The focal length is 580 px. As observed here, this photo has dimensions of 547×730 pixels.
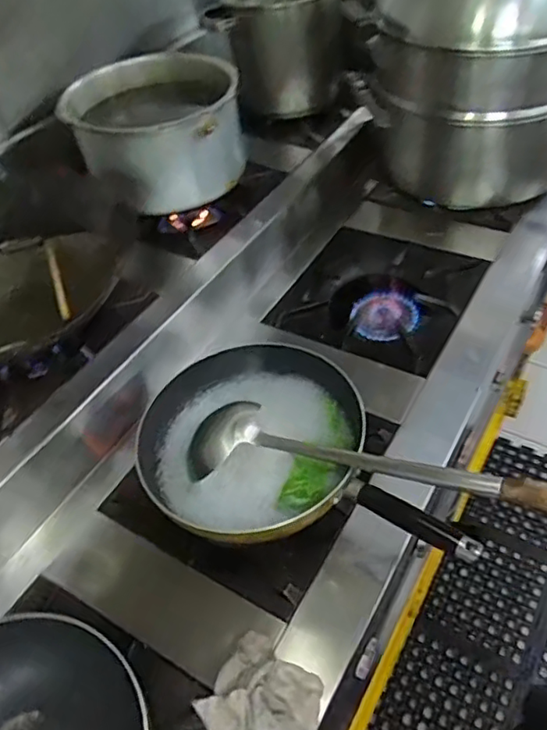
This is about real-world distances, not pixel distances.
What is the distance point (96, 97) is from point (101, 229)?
0.727ft

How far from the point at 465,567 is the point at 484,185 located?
94.3cm

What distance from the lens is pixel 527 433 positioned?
1.736 meters

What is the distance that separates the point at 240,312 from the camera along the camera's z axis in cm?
109.6

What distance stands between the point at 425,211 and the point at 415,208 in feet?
0.079

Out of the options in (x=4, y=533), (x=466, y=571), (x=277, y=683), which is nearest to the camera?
(x=277, y=683)

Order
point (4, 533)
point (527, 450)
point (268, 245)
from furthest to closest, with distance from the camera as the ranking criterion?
point (527, 450) > point (268, 245) > point (4, 533)

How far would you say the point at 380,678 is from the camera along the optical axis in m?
1.327

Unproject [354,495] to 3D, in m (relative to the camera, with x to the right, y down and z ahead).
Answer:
(0.090, 0.144, 0.645)

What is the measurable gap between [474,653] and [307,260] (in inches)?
38.82

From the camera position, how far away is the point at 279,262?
118.8 cm

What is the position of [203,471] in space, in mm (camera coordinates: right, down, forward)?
(-86, 131, 728)

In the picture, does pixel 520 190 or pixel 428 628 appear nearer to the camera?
pixel 520 190

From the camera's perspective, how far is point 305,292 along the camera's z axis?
106.2 cm

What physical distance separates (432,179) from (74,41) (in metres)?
0.875

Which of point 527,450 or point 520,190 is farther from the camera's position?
point 527,450

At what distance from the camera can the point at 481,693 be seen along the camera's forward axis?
1.296 m

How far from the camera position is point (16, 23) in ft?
4.226

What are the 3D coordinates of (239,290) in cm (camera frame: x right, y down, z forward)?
(-6.2, -14.0, 109.4)

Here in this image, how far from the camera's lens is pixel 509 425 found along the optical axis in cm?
175.8

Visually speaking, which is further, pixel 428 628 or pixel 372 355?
pixel 428 628

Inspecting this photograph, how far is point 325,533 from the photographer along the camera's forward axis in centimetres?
73.7

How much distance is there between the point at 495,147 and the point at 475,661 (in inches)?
44.27
